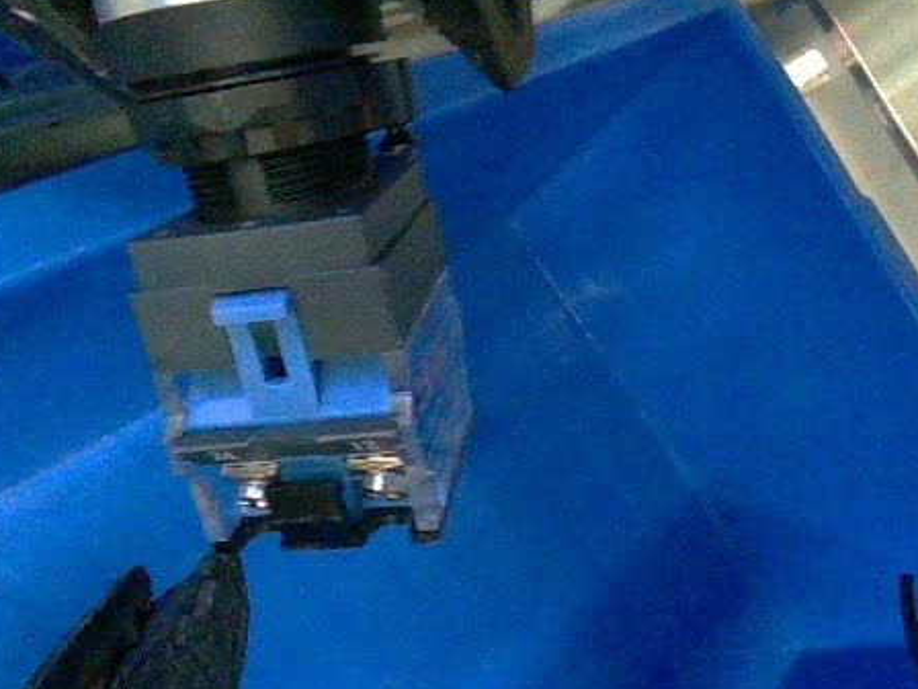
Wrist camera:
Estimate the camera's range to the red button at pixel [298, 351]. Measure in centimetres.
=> The camera's distance to the red button at pixel [298, 351] comes out to 8.8 cm.
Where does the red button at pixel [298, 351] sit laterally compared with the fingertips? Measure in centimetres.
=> The left-right offset of the red button at pixel [298, 351] with respect to the end effector is 3.1 cm left.
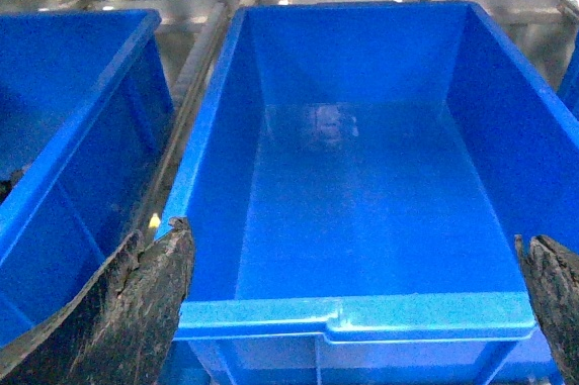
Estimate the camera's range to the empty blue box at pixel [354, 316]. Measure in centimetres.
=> The camera's distance to the empty blue box at pixel [354, 316] comes out to 22.3 cm.
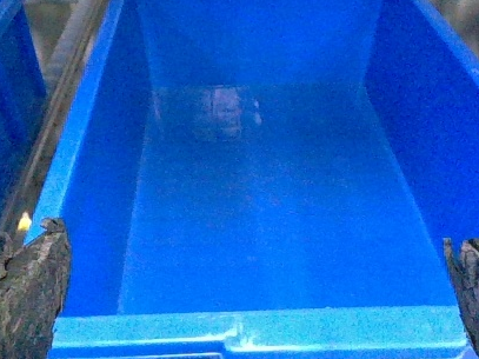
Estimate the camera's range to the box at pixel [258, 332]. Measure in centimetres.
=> The camera's distance to the box at pixel [258, 332] comes out to 22.4 cm.
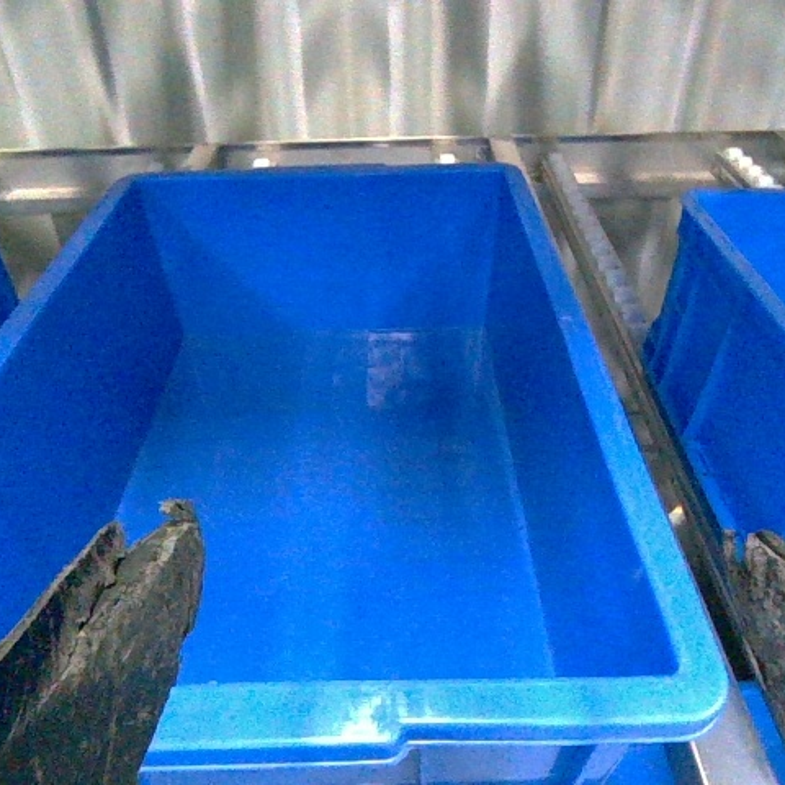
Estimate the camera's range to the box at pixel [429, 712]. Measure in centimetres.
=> The camera's distance to the box at pixel [429, 712] comes out to 21.4 cm.
